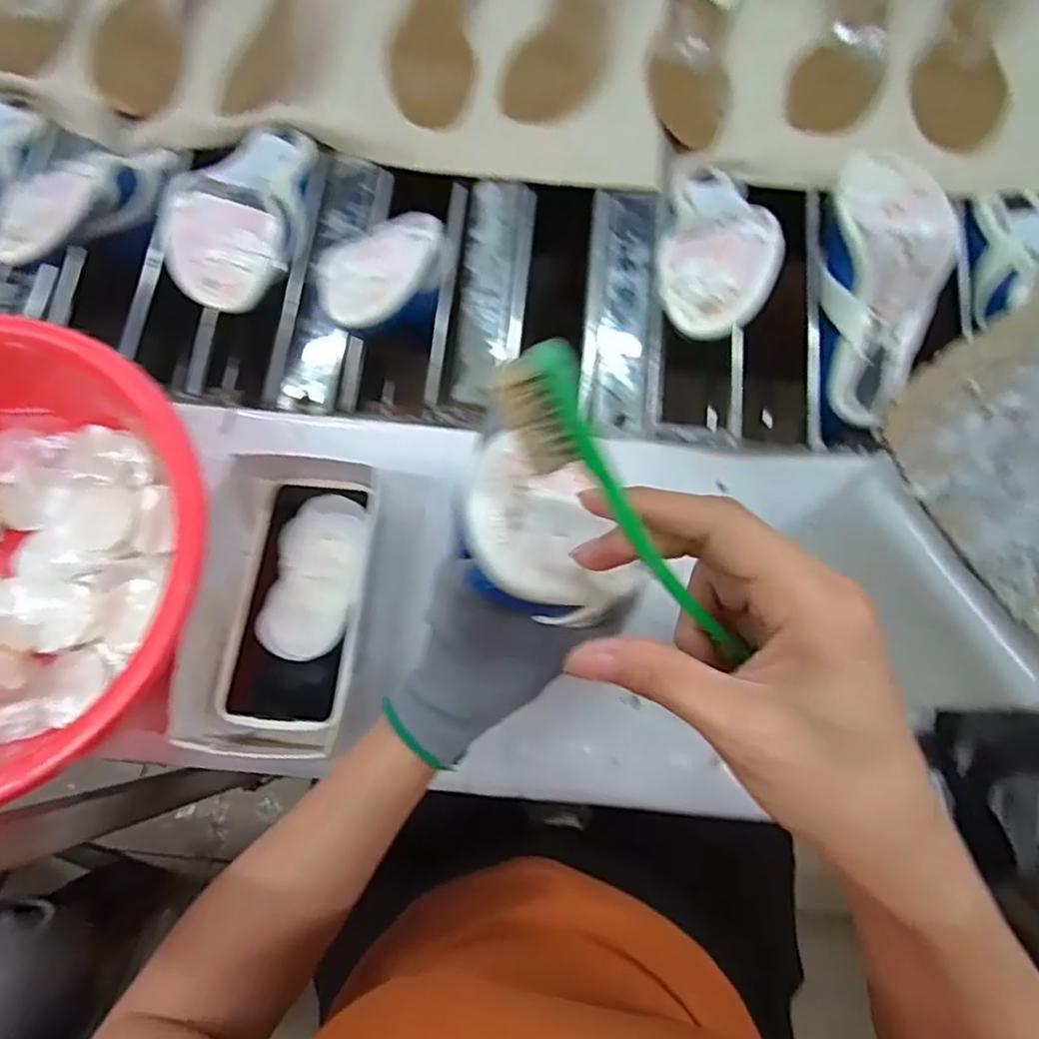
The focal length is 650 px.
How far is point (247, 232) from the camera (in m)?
0.52
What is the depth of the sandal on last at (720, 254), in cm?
53.2
